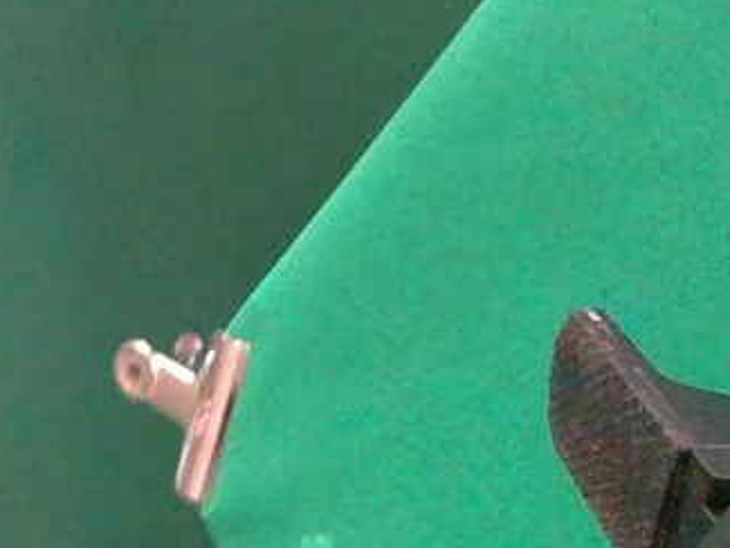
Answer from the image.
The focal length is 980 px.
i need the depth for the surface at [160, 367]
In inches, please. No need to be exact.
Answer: 17 in, roughly.
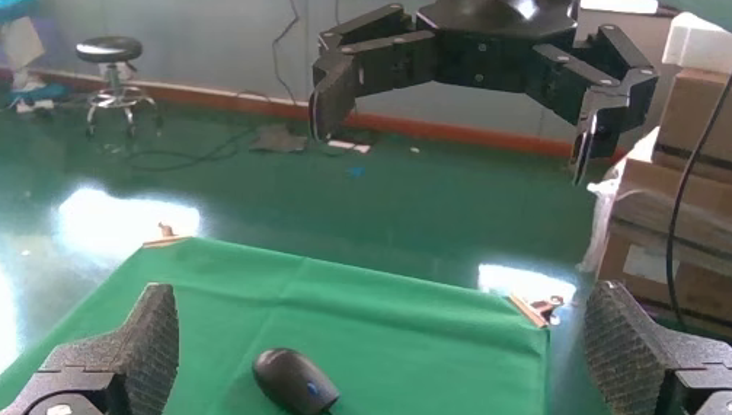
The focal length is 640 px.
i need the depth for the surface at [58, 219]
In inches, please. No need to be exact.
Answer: 62 in, roughly.
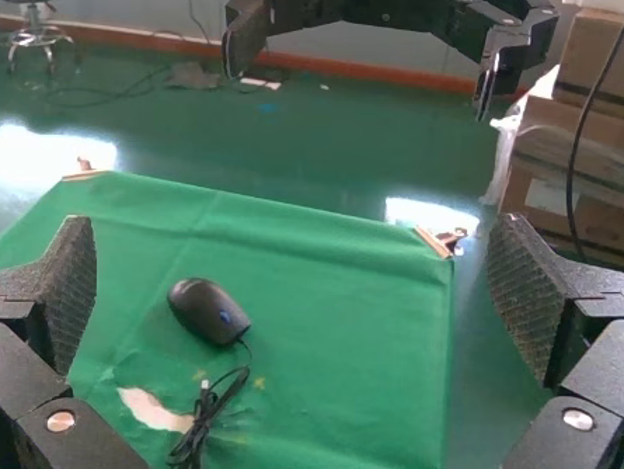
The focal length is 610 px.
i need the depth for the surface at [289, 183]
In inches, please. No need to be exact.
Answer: 61 in, roughly.
